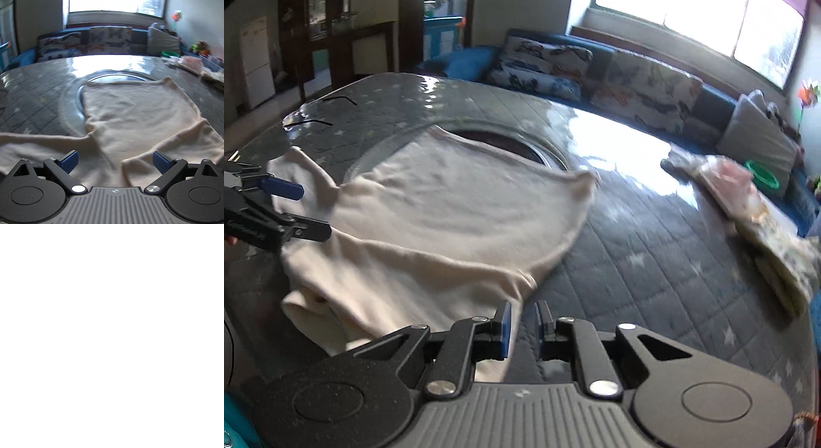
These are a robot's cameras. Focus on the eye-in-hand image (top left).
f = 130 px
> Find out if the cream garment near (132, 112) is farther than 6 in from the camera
Yes
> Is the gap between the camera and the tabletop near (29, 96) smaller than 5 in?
No
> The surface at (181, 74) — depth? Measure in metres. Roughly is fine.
Looks like 0.47 m.
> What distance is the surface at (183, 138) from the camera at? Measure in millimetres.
About 204 mm.
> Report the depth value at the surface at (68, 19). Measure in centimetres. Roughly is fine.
Its depth is about 180 cm.
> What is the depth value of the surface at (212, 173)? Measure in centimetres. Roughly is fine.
I'd estimate 6 cm.
